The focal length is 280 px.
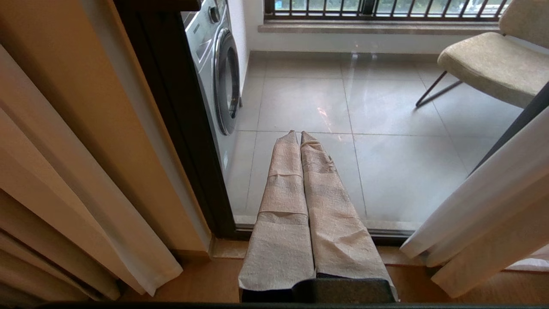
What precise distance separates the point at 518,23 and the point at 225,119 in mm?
1752

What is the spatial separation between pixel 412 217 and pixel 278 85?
1212 millimetres

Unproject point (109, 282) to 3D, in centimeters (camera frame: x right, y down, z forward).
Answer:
(-64.5, 45.5, 106.5)

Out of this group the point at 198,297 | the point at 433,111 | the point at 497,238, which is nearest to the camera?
the point at 497,238

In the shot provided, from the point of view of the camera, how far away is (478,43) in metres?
1.59

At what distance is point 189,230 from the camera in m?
1.02

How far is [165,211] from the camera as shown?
0.91m

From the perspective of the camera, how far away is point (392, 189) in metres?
1.45

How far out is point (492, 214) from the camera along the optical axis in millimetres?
829

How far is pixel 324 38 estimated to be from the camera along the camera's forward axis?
2.04m

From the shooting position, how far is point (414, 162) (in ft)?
5.10

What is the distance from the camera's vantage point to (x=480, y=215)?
2.749 feet

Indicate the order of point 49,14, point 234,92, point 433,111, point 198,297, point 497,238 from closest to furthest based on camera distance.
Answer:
point 49,14
point 497,238
point 198,297
point 234,92
point 433,111

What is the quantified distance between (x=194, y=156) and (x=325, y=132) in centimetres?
103.4

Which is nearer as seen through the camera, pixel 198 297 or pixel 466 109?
pixel 198 297

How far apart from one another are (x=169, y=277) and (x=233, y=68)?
3.235 feet

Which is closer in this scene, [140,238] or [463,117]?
[140,238]

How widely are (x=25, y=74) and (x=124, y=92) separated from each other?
0.492ft

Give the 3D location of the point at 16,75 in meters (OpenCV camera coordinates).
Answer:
(-0.429, -0.145, 0.453)

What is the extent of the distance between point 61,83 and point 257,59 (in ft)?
5.85

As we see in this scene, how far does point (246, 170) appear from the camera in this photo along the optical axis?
153.5 centimetres

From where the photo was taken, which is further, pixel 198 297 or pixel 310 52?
pixel 310 52

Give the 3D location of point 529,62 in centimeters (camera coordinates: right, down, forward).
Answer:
(133.2, -54.1, 148.5)
